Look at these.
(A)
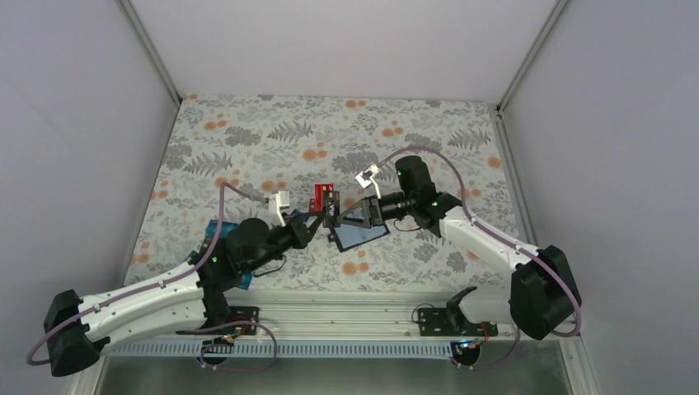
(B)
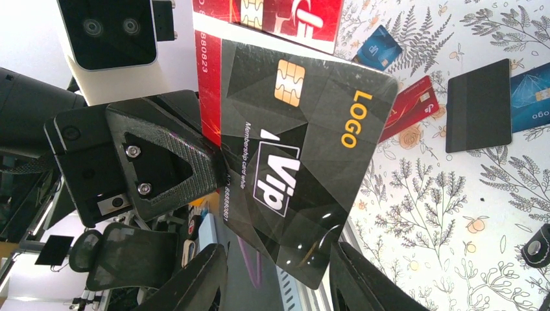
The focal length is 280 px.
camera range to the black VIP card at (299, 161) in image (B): 79 mm.
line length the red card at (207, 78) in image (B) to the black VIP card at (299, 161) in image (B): 45 mm.
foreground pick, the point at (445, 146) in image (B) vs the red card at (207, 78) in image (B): The red card at (207, 78) in image (B).
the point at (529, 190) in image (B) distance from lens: 211 mm.
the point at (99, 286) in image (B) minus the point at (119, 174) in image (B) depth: 1731 mm.
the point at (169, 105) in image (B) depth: 144 mm.
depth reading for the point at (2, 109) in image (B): 177 mm.
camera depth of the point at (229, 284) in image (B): 573 mm.
